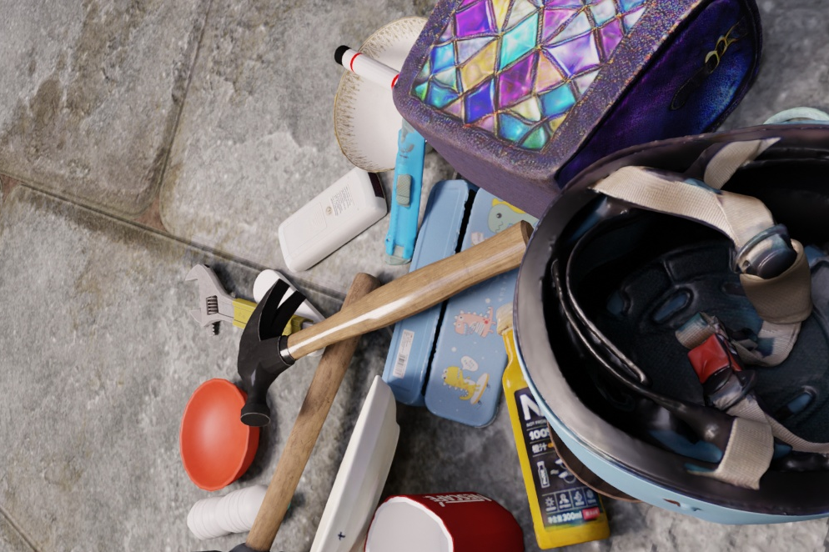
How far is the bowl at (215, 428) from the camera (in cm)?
84.8
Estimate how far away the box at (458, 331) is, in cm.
66.9
